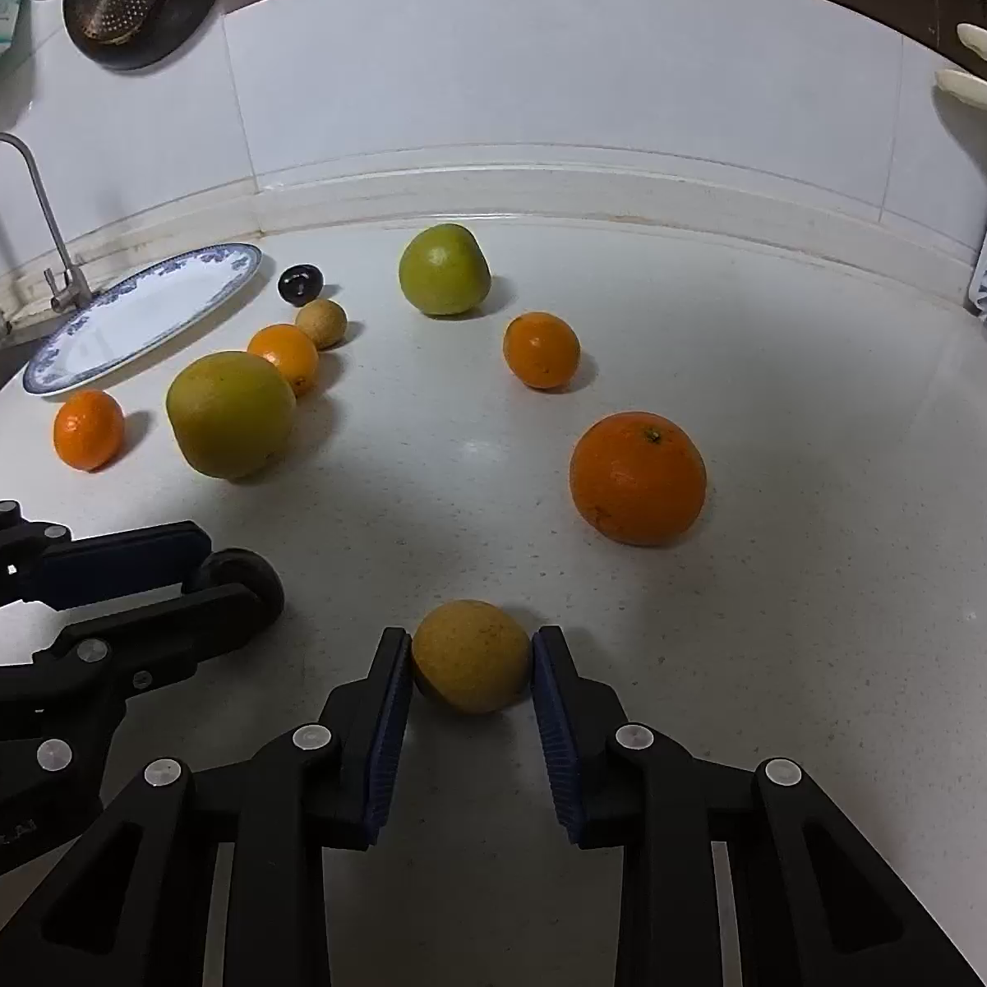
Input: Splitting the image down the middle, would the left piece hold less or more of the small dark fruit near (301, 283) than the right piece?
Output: more
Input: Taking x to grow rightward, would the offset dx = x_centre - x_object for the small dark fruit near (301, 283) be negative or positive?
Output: positive
